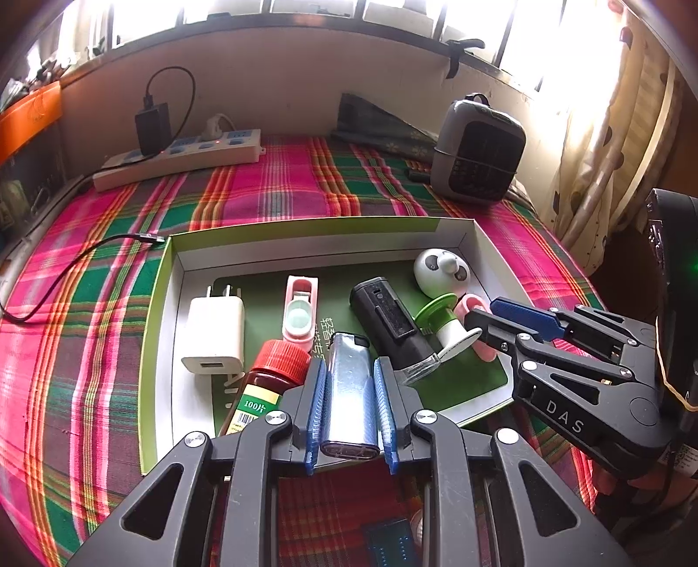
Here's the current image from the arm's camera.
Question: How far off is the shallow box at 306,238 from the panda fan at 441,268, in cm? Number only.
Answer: 9.9

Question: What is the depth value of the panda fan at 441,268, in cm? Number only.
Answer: 18.7

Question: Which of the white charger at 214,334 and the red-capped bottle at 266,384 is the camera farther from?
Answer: white charger

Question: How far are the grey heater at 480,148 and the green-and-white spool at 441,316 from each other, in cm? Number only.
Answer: 23.0

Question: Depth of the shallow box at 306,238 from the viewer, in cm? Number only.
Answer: 18.3

